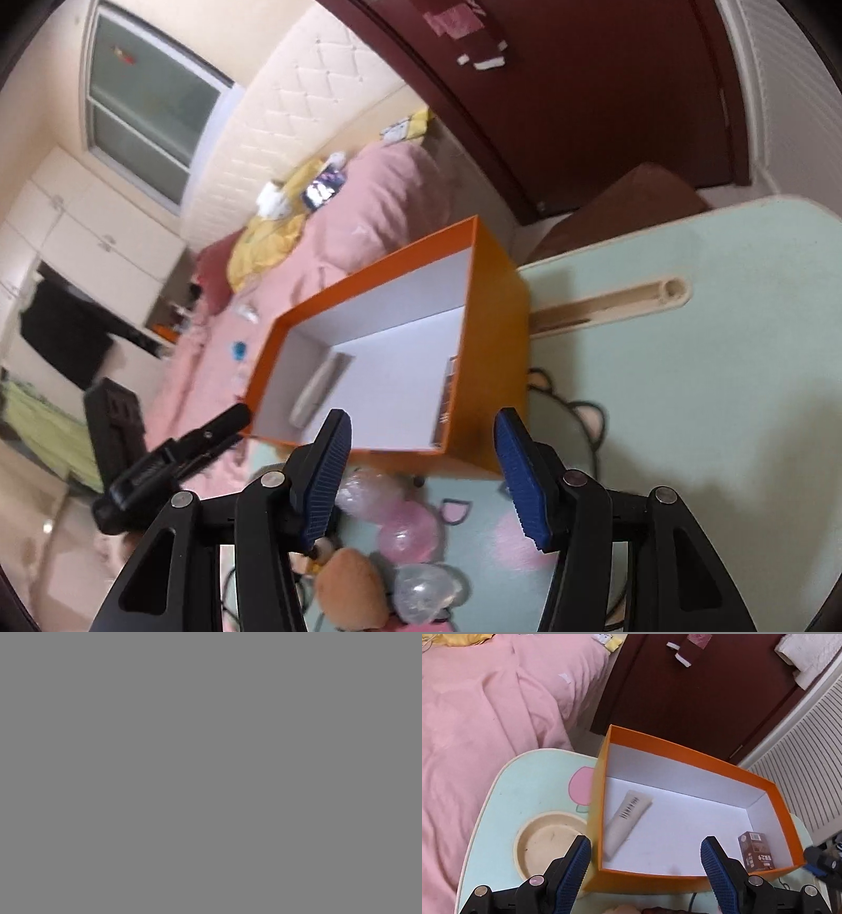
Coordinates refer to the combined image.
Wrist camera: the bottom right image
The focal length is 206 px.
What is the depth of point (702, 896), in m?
0.179
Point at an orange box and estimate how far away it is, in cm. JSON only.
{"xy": [782, 803], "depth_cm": 23.6}
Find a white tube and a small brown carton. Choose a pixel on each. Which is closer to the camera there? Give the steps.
White tube: at (628, 822), depth ≈ 19.3 cm
Small brown carton: at (757, 856), depth ≈ 21.9 cm
Compare the depths: 19.3 < 21.9
Answer: white tube
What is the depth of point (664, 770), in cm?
21.7
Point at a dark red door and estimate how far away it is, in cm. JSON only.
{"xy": [696, 674], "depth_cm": 73.3}
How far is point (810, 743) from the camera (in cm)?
65.5
